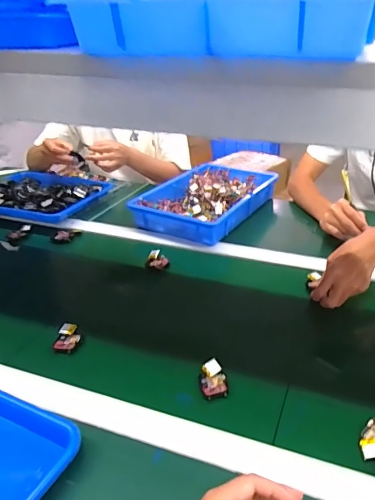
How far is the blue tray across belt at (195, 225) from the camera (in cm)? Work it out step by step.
Edge pixels: (152, 232), (272, 173)
Physical size ~ 35.2 cm
Apparent size = sqrt((272 - 152)**2 + (232 - 173)**2) = 134 px
Focal length ~ 400 px
Distance from the camera = focal length * physical size / apparent size = 400 * 35.2 / 134 = 105.1 cm
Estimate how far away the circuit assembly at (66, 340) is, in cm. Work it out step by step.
Edge pixels: (66, 322), (66, 353)
Physical size ~ 4.9 cm
Apparent size = 353 - 322 = 31 px
Distance from the camera = focal length * physical size / apparent size = 400 * 4.9 / 31 = 63.2 cm
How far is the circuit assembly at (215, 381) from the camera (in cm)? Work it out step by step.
Edge pixels: (212, 358), (212, 400)
Physical size ~ 5.9 cm
Apparent size = 400 - 358 = 42 px
Distance from the camera = focal length * physical size / apparent size = 400 * 5.9 / 42 = 56.2 cm
